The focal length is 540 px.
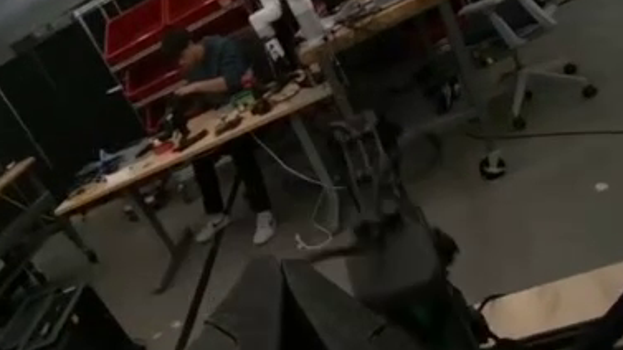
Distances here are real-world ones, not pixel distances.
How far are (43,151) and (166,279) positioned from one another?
1864mm

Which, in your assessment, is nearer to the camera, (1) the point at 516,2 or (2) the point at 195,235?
(1) the point at 516,2

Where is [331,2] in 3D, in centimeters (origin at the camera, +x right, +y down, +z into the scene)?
(9.6, -91.1, 288.1)

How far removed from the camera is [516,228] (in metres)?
2.33

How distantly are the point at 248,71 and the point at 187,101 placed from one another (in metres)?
0.57

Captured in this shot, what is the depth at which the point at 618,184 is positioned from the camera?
230.7cm

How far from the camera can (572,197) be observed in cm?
235.3

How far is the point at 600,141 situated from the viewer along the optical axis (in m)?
2.63

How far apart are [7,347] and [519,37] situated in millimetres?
2910

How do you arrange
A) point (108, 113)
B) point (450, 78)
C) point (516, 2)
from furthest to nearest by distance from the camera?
point (108, 113)
point (450, 78)
point (516, 2)

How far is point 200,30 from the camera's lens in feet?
11.58

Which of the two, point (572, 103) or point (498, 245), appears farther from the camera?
point (572, 103)

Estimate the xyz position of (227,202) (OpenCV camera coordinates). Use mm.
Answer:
(-615, 197, 3820)

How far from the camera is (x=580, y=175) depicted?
8.093 feet

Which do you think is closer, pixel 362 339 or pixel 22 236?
pixel 362 339

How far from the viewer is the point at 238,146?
318.0cm

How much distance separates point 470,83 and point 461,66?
0.420 ft

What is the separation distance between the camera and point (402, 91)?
3.48 m

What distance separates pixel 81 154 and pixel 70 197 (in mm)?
1369

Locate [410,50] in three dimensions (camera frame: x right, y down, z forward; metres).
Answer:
(0.597, -0.766, 3.412)

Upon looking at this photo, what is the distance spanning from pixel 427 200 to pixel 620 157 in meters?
0.84

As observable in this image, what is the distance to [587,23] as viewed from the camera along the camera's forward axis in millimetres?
3856

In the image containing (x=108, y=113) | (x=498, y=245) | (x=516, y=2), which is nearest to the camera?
(x=498, y=245)
